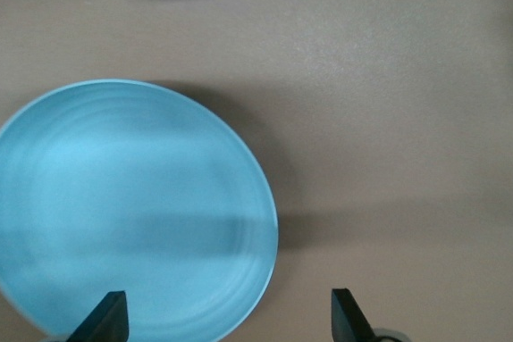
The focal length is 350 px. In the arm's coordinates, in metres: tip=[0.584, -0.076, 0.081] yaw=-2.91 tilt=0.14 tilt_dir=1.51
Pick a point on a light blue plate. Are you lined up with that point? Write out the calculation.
Light blue plate: at (114, 185)
Spot straight below the gripper: (241, 225)
Error right in the picture ≈ -0.088 m
Error up in the picture ≈ 0.029 m
Picture right, in the arm's axes = (cos(yaw), sin(yaw)) = (cos(-2.91), sin(-2.91)) = (-0.973, -0.230)
Picture up, in the arm's axes = (-sin(yaw), cos(yaw)) = (0.230, -0.973)
Move = error right · picture right + error up · picture up = -0.088 · (-0.973, -0.230) + 0.029 · (0.230, -0.973) = (0.092, -0.008) m
Target = tip + move = (0.584, -0.076) + (0.092, -0.008) = (0.676, -0.084) m
Distance to move = √(0.092² + (-0.008)²) = 0.092 m
Lined up (within 0.02 m)? 0.092 ≥ 0.02, so no
